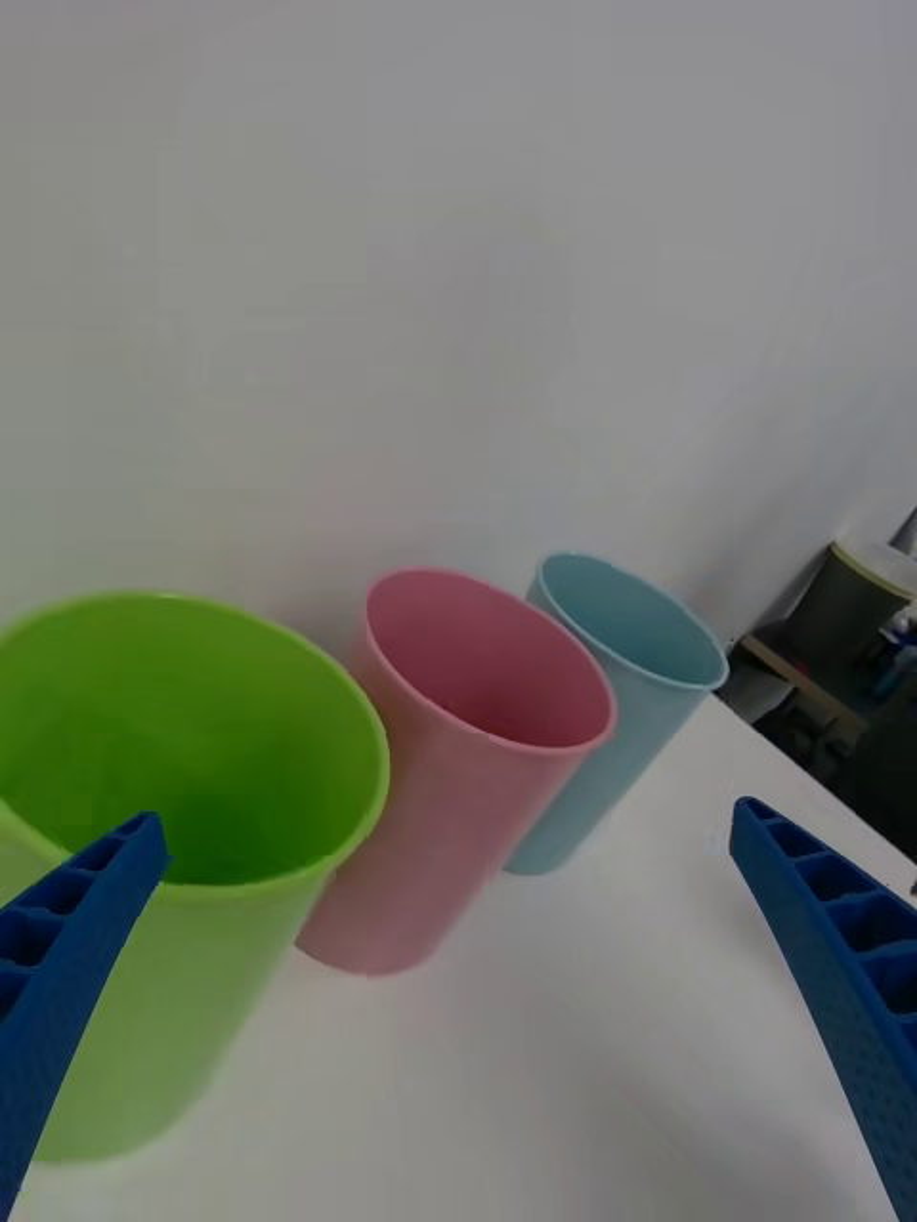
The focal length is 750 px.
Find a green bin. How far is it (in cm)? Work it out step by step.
Position in the image: (172, 766)
Opposite edges: (194, 600), (194, 1102)
Apparent size = 1102 − 600 = 502 px
Physical size ≈ 25.7 cm
Depth = focal length × physical size ÷ apparent size = 750 × 25.7 ÷ 502 = 38.4 cm
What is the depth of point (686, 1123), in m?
0.49
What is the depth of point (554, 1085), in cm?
47.8
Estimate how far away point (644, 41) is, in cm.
46.8
